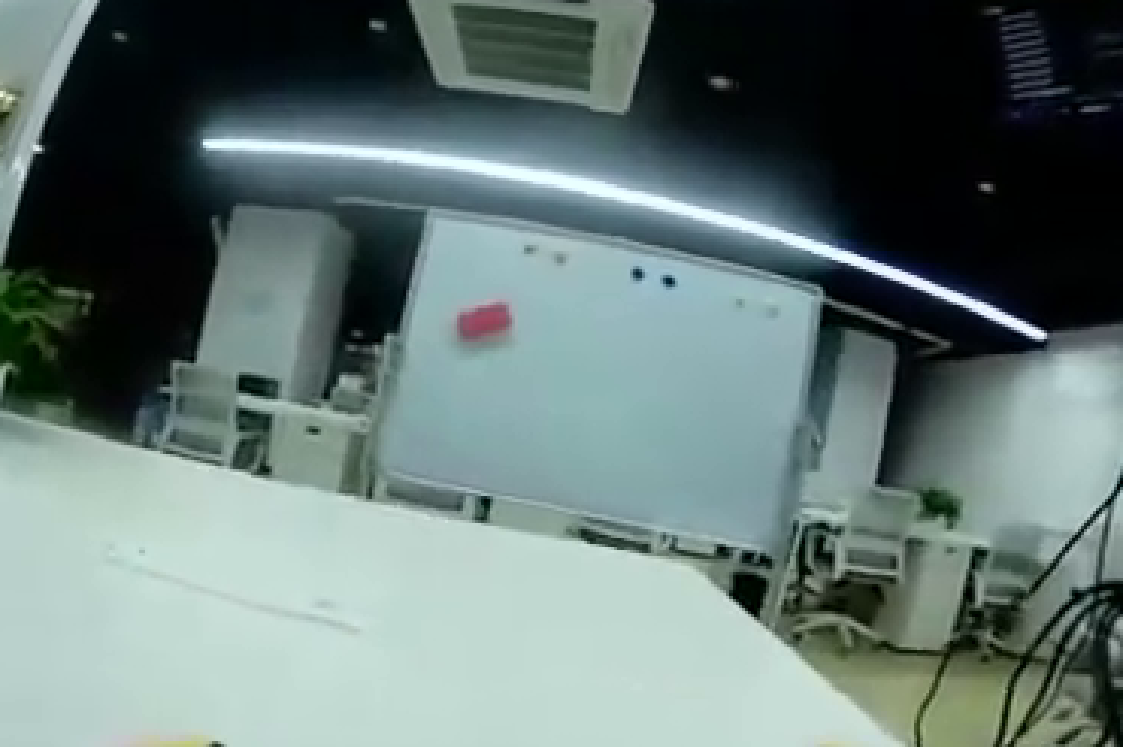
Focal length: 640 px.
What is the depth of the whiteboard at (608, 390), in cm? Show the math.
Physical size ≈ 91.6 cm
Edge pixels: (393, 346), (808, 432)
Size in pixels = √((808 − 393)² + (432 − 346)²) = 424 px
Distance from the camera = focal length × physical size / size in pixels = 640 × 91.6 / 424 = 138.3 cm
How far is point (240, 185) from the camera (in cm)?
513.2
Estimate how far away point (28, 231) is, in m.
3.644
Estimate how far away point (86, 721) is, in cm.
25.7
